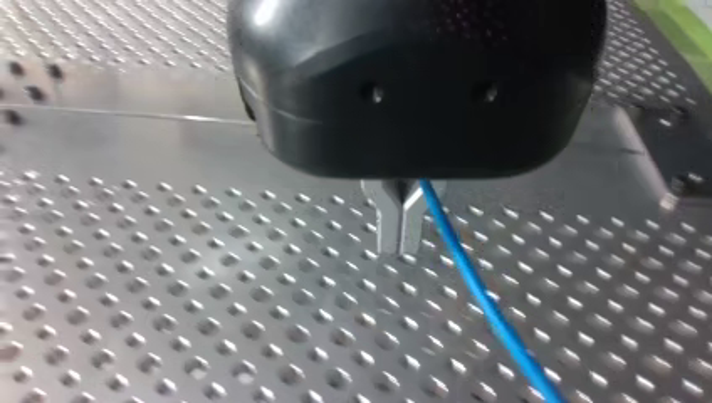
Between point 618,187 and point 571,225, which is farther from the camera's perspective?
point 618,187

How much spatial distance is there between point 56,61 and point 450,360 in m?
0.370

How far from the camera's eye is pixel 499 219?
28.9cm

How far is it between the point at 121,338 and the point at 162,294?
26 millimetres

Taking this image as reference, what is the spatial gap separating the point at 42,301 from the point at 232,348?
0.309ft

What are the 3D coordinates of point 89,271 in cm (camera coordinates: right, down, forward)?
(-13.3, 2.6, 25.1)

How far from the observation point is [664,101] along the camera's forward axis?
1.273ft

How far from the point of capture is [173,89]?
0.371m

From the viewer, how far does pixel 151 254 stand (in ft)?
0.854

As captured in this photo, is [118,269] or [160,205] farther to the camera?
[160,205]

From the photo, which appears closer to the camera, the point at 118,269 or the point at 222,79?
the point at 118,269

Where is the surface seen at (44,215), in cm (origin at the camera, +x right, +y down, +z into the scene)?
(-17.1, -0.1, 27.7)

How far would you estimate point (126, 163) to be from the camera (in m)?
0.310

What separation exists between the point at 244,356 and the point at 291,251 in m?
0.065

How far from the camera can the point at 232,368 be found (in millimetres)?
217

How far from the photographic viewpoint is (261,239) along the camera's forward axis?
0.271 meters

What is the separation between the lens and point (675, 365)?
0.744 ft

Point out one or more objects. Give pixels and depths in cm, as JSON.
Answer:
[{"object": "table", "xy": [167, 319], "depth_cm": 23.3}]
